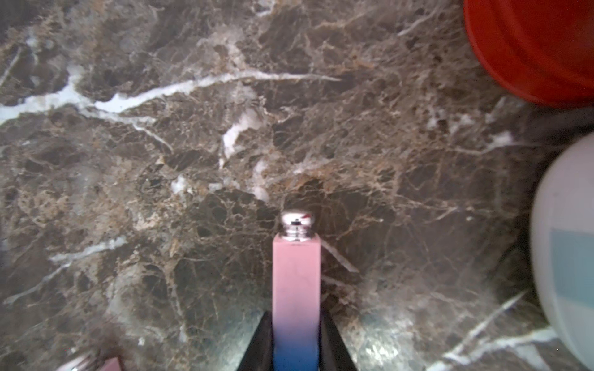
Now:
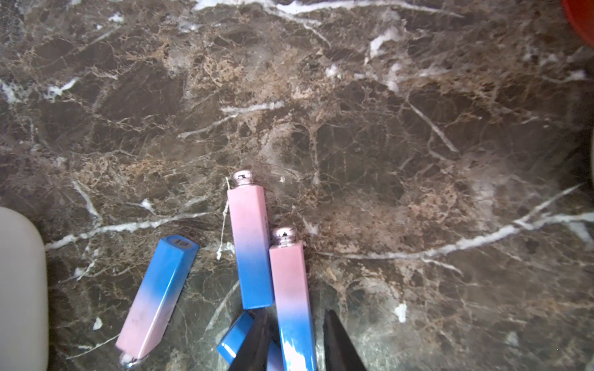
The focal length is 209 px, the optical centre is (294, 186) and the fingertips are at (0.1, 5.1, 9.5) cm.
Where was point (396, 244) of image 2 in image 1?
out of view
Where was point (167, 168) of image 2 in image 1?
[1, 346]
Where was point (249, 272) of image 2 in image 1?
out of view
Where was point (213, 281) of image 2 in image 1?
out of view
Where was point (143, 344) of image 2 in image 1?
out of view
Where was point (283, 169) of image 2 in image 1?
[140, 327]
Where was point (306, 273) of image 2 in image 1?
out of view
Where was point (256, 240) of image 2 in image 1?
out of view
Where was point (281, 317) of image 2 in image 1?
out of view
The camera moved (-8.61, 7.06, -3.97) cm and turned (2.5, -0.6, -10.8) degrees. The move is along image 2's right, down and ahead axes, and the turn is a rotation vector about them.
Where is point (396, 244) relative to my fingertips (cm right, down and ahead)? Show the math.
Same point in image 1: out of view, so can't triangulate
Estimated depth ~ 14.0 cm
Right of the camera ~ 6.8 cm
Down from the camera ~ 3.6 cm
Offset = (right, down, depth) - fingertips = (6.8, 3.6, 14.0) - (0.1, 5.1, 9.5) = (6.7, -1.5, 4.5) cm
Between the fingers? no
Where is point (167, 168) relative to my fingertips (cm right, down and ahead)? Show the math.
Same point in image 1: (1, 346)
Lens distortion: small, but non-square pixels can throw off triangulation
Estimated depth ~ 15.7 cm
Right of the camera ~ -9.6 cm
Down from the camera ~ -1.2 cm
Offset = (right, down, depth) - fingertips = (-9.6, -1.2, 15.7) - (0.1, 5.1, 9.5) = (-9.7, -6.3, 6.2) cm
Between the fingers? no
